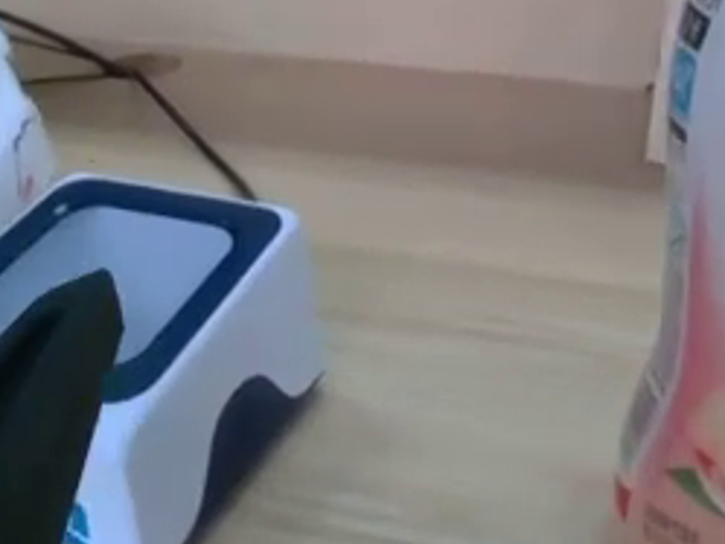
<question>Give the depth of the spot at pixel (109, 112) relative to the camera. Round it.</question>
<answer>57 centimetres</answer>
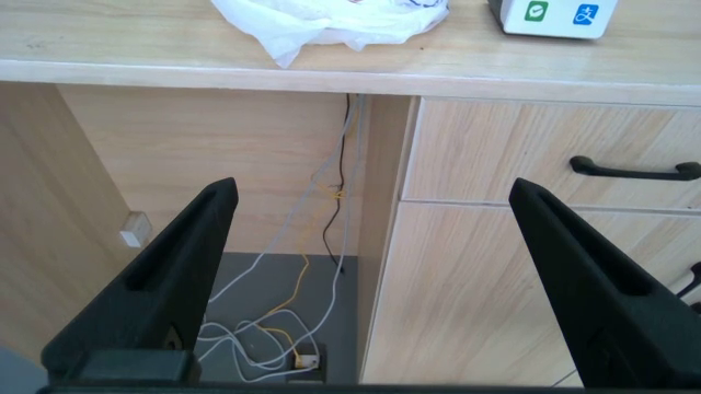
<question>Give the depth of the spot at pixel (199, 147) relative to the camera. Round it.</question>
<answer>101 centimetres</answer>
